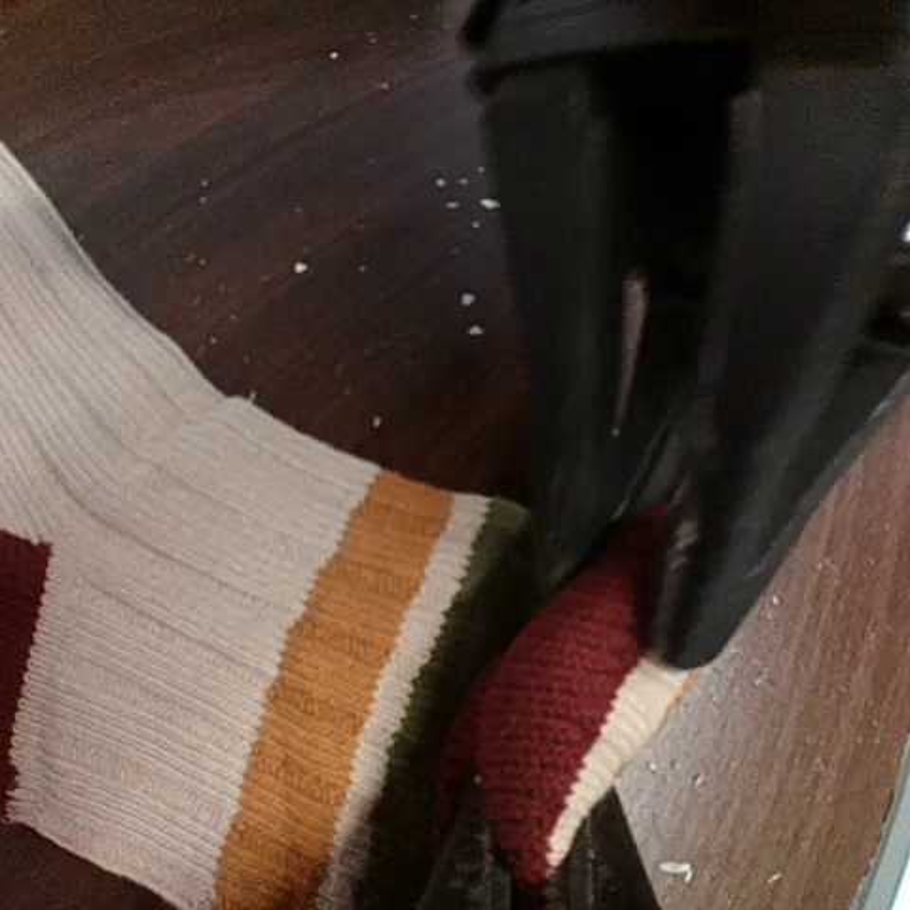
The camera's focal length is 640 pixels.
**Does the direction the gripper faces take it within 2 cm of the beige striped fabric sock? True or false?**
False.

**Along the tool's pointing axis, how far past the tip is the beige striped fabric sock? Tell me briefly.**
Approximately 0.9 cm.

